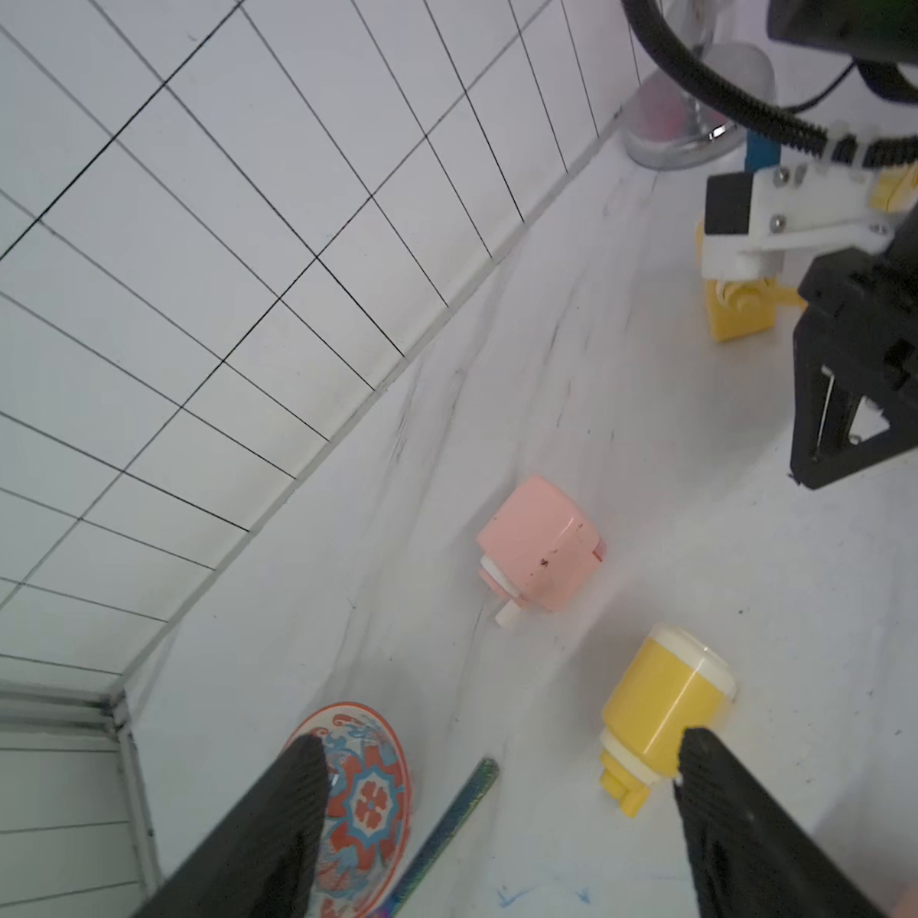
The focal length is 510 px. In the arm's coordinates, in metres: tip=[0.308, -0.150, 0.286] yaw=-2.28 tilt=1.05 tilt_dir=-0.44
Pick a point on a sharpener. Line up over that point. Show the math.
Sharpener: pixel (664, 711)
Where the gripper would land: (643, 766)
Gap right in the image ≈ 0.014 m
Gap up in the image ≈ 0.022 m
Image right, in the arm's axes = (cos(yaw), sin(yaw)) = (cos(-2.28), sin(-2.28)) = (-0.651, -0.759)
Image up, in the arm's axes = (-sin(yaw), cos(yaw)) = (0.759, -0.651)
Move = gap right * image right + gap up * image up = 0.014 * (-0.651, -0.759) + 0.022 * (0.759, -0.651) = (0.008, -0.025) m
Target = tip + move = (0.308, -0.150) + (0.008, -0.025) = (0.316, -0.175) m
Length of the move = sqrt(0.008^2 + (-0.025)^2) = 0.026 m
Lined up before the move (within 0.02 m)? 0.026 >= 0.02, so no
